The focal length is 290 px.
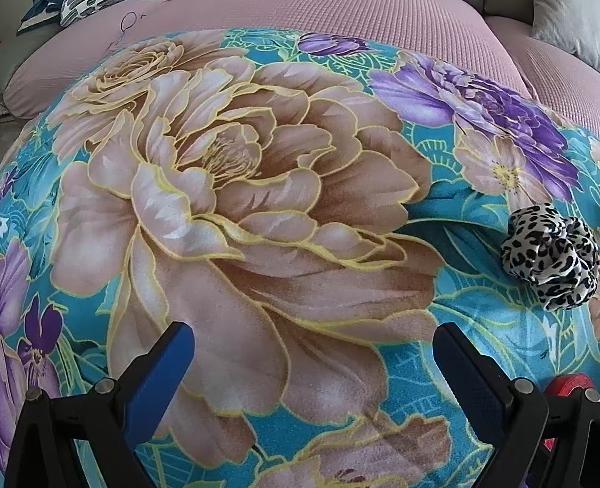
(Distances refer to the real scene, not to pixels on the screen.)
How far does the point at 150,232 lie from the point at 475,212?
0.192m

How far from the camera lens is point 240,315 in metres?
0.132

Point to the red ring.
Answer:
(567, 386)

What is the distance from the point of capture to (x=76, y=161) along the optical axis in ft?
0.577

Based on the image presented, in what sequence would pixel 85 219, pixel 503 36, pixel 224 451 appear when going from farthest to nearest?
pixel 503 36
pixel 85 219
pixel 224 451

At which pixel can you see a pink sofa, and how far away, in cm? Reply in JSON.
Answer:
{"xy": [360, 9], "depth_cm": 30.2}

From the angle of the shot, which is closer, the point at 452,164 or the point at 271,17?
the point at 452,164

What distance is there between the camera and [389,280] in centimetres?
13.3

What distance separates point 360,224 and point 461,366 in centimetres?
8.7

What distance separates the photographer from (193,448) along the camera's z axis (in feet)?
0.344

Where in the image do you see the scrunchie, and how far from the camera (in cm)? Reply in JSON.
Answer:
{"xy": [548, 263], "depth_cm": 9.2}

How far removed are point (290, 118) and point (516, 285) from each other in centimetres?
17.9

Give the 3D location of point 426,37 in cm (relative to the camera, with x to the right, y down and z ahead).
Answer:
(15.4, -25.8, 26.8)

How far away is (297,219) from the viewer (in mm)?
150

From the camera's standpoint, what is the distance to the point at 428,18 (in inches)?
11.67

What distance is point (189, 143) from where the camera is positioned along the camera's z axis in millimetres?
179

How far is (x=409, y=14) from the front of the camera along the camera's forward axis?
0.298 meters

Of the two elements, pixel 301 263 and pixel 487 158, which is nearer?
pixel 301 263

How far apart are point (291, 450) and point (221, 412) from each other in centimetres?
3.6

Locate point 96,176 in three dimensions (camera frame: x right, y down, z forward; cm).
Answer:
(-15.0, -4.9, 16.9)
